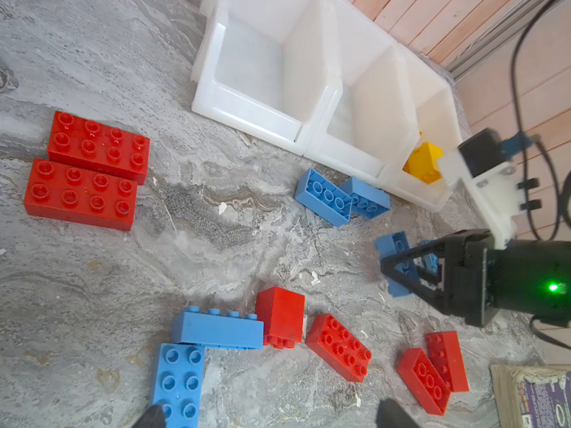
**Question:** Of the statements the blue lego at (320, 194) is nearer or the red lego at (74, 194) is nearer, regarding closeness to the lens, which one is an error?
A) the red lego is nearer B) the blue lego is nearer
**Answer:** B) the blue lego is nearer

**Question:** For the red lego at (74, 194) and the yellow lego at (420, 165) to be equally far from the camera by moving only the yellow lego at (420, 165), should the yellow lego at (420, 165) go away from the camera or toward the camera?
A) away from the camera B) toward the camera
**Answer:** B) toward the camera

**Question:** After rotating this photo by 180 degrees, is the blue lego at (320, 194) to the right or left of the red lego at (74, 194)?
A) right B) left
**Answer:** B) left

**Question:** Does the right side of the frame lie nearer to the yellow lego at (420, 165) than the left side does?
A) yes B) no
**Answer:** A) yes

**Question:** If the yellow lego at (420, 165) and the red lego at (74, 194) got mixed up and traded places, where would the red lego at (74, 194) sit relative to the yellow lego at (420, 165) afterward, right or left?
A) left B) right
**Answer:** B) right

